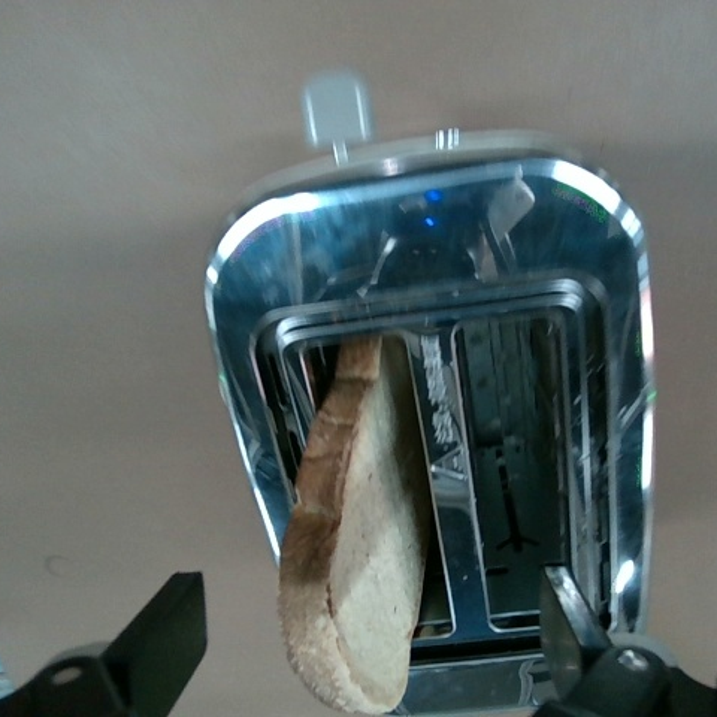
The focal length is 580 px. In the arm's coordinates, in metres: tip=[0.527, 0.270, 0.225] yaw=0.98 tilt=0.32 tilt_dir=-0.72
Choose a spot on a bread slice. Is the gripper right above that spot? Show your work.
Bread slice: at (356, 537)
Going straight down, the gripper lands at: (389, 474)
Offset right in the image ≈ -0.009 m
Offset up in the image ≈ -0.003 m
Image right, in the arm's axes = (cos(yaw), sin(yaw)) = (cos(0.98), sin(0.98)) = (0.557, 0.830)
Image up, in the arm's axes = (-sin(yaw), cos(yaw)) = (-0.830, 0.557)
Move = offset right · image right + offset up · image up = -0.009 · (0.557, 0.830) + (-0.003) · (-0.830, 0.557) = (-0.003, -0.009) m
Goal = tip + move = (0.527, 0.270) + (-0.003, -0.009) = (0.524, 0.261) m
Length of the move = √((-0.003)² + (-0.009)²) = 0.009 m
Lined up (within 0.02 m)? 0.009 < 0.02, so yes
